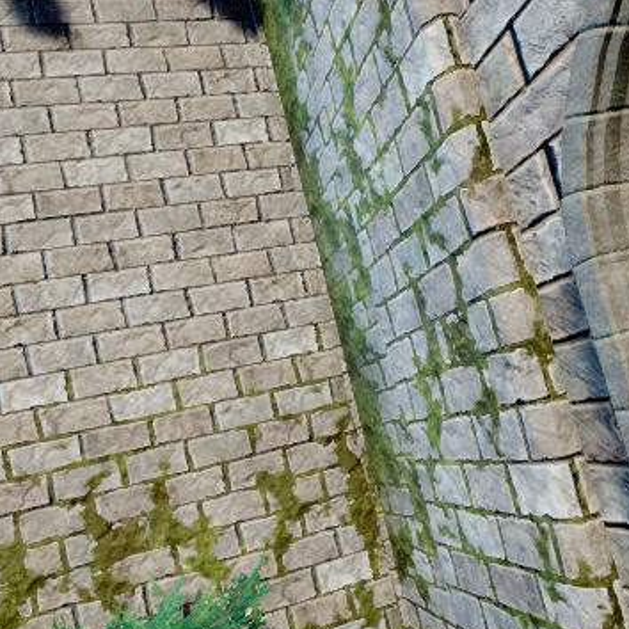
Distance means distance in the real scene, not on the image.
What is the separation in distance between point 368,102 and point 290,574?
8.83 feet

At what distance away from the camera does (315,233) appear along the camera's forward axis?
3954 millimetres

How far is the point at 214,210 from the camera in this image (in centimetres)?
387

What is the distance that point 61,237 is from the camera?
3.55 meters

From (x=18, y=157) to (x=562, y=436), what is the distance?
3477 millimetres

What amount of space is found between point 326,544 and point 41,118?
10.7ft

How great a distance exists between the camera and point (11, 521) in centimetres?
306

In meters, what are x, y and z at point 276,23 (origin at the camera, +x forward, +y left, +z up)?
(4.01, 0.26, 1.92)

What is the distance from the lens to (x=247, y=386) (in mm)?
3629

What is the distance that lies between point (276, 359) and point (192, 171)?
54.5 inches

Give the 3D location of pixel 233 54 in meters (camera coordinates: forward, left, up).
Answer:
(4.21, 0.58, 1.82)

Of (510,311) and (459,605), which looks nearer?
(510,311)

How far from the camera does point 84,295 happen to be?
3494 mm

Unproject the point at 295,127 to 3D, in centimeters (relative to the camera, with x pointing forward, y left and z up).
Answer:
(397, 13, 124)

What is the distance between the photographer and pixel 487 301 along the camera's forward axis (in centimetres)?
190

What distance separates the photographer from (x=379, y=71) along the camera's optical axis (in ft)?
7.72

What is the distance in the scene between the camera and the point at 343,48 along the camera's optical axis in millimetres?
2620

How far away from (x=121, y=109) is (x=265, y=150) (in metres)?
0.98

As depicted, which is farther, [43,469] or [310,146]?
[310,146]

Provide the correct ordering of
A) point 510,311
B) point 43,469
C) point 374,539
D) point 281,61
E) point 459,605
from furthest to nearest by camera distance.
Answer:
1. point 281,61
2. point 374,539
3. point 43,469
4. point 459,605
5. point 510,311

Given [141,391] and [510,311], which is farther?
[141,391]

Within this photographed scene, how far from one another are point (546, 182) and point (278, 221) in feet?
8.00

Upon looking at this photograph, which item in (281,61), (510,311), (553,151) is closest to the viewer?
(553,151)
